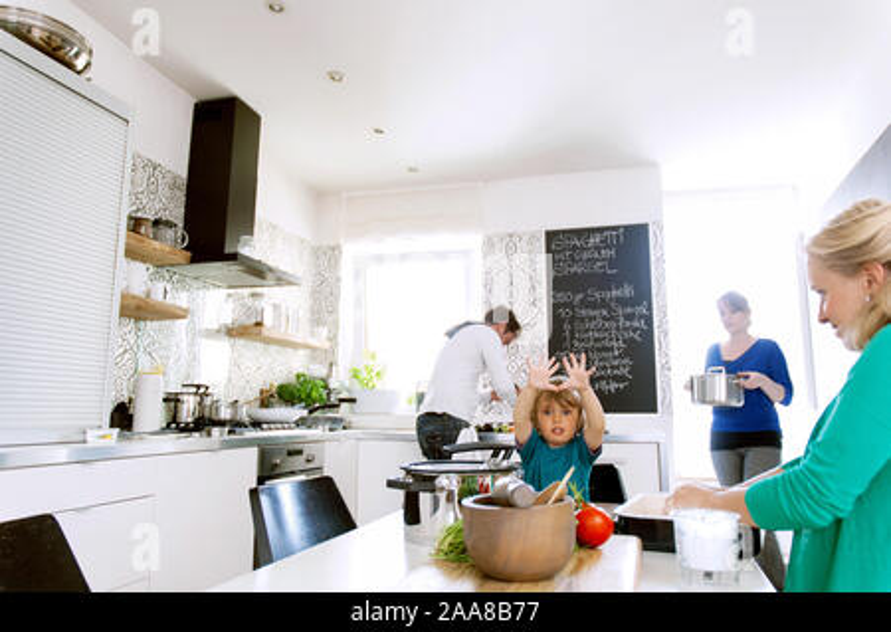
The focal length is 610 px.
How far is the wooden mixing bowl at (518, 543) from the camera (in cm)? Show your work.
Edges: (463, 538), (575, 538)
Actual span across the line of sight: about 15.0 cm
Apparent span = 575 - 463 = 112 px
Distance = focal length * actual span / apparent span = 610 * 15.0 / 112 = 81.7 cm
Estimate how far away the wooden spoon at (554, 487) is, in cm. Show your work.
Edges: (534, 504), (575, 470)
Actual span across the line of sight: about 8.1 cm
Apparent span = sqrt((575 - 534)^2 + (504 - 470)^2) = 53 px
Distance = focal length * actual span / apparent span = 610 * 8.1 / 53 = 93.2 cm
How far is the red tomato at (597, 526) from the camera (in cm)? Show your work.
Edges: (590, 503), (590, 548)
Actual span across the line of sight: about 7.5 cm
Apparent span = 548 - 503 = 45 px
Distance = focal length * actual span / apparent span = 610 * 7.5 / 45 = 101.7 cm
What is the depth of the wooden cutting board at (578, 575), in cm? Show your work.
Edges: (407, 574), (641, 572)
Actual span across the line of sight: about 32.6 cm
Apparent span = sqrt((641 - 407)^2 + (574 - 572)^2) = 234 px
Distance = focal length * actual span / apparent span = 610 * 32.6 / 234 = 85.0 cm
